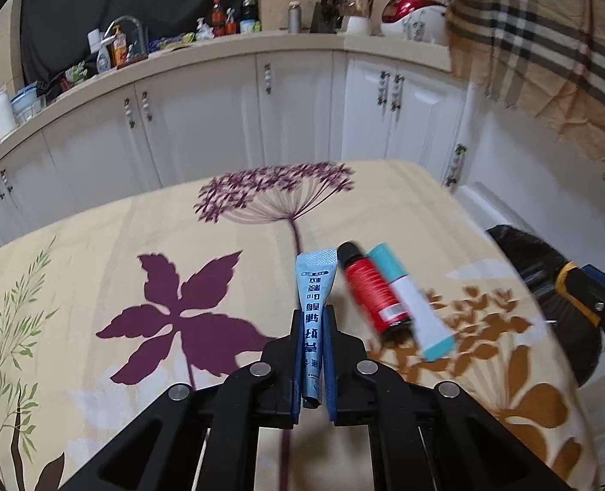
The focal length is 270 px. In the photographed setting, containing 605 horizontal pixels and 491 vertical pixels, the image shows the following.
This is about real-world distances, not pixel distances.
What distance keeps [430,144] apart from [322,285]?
65.9 centimetres

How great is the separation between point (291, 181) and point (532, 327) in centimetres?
26.3

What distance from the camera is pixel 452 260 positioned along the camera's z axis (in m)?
0.189

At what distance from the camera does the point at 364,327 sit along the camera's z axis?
155 mm

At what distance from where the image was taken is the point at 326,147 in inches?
43.78

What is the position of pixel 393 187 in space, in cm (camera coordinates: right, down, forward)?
(9.6, -6.1, 26.2)

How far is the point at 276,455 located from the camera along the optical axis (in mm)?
102

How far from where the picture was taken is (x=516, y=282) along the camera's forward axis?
167 mm

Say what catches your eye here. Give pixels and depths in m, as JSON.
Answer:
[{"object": "worktop", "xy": [136, 230], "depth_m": 0.229}, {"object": "blue tube", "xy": [314, 289], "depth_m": 0.128}, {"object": "red bottle", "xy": [374, 292], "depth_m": 0.150}]

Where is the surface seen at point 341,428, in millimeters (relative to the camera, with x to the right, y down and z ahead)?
(19, 95, 112)

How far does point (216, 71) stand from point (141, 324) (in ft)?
2.930

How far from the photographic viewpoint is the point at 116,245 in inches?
8.49

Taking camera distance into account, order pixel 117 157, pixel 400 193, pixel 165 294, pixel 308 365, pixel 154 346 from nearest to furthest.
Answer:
1. pixel 308 365
2. pixel 154 346
3. pixel 165 294
4. pixel 400 193
5. pixel 117 157

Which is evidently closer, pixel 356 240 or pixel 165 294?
pixel 165 294

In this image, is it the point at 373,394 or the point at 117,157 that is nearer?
the point at 373,394

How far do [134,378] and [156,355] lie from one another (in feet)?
0.078

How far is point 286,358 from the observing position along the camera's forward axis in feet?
0.277

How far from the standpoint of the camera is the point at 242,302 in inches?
6.74
